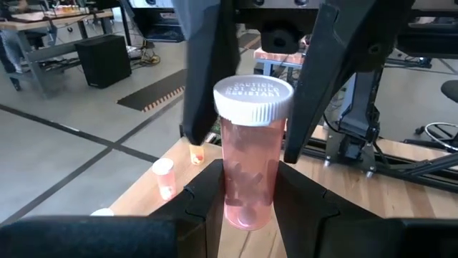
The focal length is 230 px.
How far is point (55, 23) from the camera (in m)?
2.711
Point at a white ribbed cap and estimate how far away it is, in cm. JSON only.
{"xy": [253, 97], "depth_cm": 7.5}
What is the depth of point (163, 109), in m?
2.566
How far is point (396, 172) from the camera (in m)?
0.580
